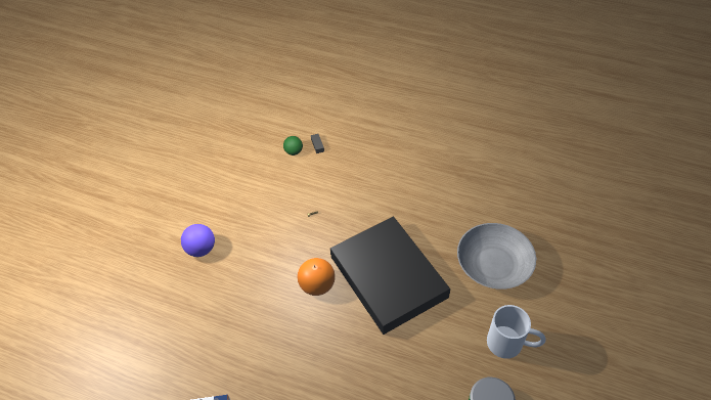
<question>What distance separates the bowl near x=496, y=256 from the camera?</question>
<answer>1.4 meters</answer>
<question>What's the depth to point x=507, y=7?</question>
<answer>2.0 meters</answer>
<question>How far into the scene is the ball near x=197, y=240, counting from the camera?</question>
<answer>1.4 meters</answer>
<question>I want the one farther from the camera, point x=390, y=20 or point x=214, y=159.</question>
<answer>point x=390, y=20</answer>
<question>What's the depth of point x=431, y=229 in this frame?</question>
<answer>1.5 meters</answer>
